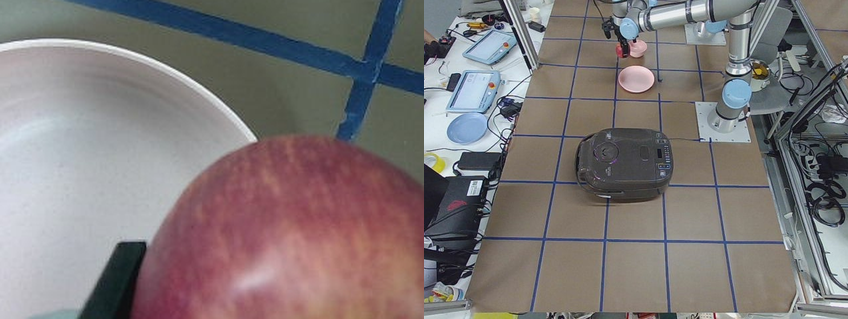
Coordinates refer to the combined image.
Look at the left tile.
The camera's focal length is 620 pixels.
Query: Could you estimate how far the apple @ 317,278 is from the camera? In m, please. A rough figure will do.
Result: The camera is 0.10 m from the apple @ 317,278.
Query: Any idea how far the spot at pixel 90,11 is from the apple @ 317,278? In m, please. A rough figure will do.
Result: 0.20 m
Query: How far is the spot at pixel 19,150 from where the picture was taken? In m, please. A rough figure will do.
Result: The camera is 0.28 m from the spot at pixel 19,150.
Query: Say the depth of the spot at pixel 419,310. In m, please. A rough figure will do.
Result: Roughly 0.10 m.
